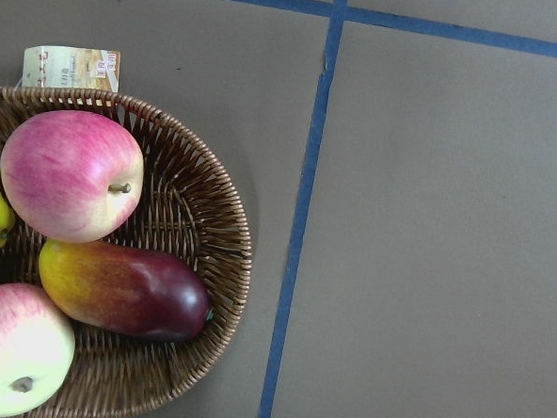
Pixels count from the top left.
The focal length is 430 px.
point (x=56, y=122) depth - 0.251m
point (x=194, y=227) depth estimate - 0.326m
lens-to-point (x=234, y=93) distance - 0.323m
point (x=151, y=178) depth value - 0.323m
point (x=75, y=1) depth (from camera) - 0.317m
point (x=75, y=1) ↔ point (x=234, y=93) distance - 0.134m
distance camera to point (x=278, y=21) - 0.317m
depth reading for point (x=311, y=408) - 0.353m
